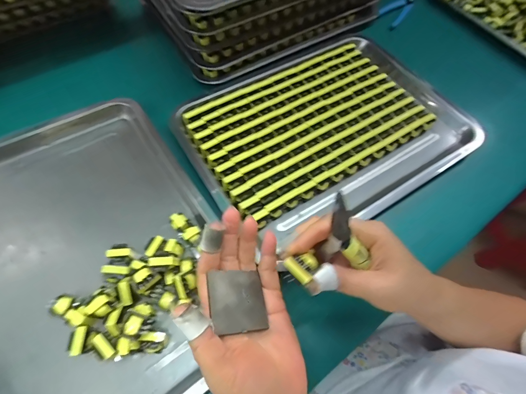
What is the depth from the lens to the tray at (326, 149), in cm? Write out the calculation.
Edge pixels: (214, 200), (445, 99)
Physical size across the view ≈ 35.8 cm
Size in the image = √((445 - 214)² + (200 - 99)²) = 252 px
Focal length ≈ 280 px
Distance from the camera = focal length × physical size / size in the image = 280 × 35.8 / 252 = 39.8 cm
